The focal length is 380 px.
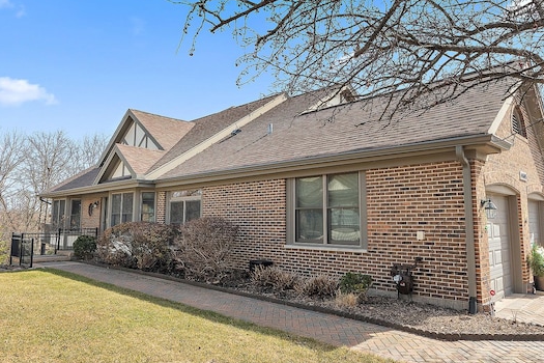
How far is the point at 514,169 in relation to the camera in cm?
916

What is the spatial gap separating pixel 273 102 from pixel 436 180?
11.5m

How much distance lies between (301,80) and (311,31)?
2.25 ft

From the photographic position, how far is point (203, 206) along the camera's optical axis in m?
12.8

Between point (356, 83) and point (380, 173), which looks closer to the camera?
point (356, 83)

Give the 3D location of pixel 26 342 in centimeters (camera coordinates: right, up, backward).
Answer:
(-342, -225, -554)

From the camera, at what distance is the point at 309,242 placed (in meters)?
9.67

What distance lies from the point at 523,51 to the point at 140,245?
11.5m

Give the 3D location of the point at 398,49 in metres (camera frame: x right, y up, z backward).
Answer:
(1.60, 1.67, -4.63)

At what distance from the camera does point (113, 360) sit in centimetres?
483

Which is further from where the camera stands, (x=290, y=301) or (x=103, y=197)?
(x=103, y=197)

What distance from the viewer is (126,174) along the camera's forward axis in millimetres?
16339

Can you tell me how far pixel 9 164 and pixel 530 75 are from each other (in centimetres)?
3528

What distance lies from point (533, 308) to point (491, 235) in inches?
64.2

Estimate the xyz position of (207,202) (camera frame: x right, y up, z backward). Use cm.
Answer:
(-211, -70, -1265)

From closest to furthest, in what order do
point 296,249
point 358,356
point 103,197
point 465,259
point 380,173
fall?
point 358,356
point 465,259
point 380,173
point 296,249
point 103,197

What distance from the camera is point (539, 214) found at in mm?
11745

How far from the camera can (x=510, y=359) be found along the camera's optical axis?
4793 mm

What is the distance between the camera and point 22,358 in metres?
4.95

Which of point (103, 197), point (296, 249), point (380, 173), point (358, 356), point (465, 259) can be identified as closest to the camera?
point (358, 356)

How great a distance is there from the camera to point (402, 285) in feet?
24.2

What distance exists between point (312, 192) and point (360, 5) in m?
5.85

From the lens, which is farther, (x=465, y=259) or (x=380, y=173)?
(x=380, y=173)
